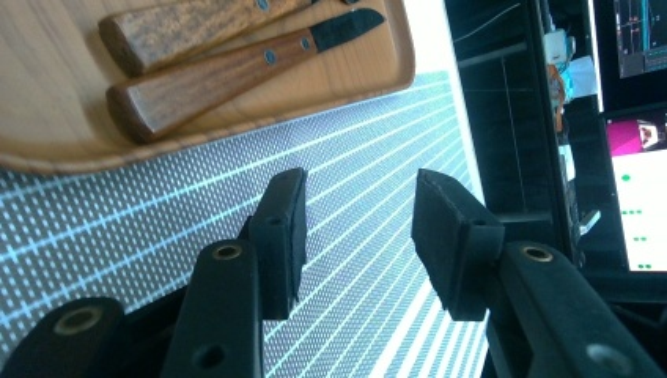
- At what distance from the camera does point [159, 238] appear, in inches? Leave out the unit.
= 4.1
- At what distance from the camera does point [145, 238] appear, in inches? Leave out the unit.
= 3.9
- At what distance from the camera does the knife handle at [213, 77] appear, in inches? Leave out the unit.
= 4.3
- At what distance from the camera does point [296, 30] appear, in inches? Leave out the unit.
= 6.0
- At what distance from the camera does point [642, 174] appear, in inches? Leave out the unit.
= 50.0
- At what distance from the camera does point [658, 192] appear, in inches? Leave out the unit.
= 49.4
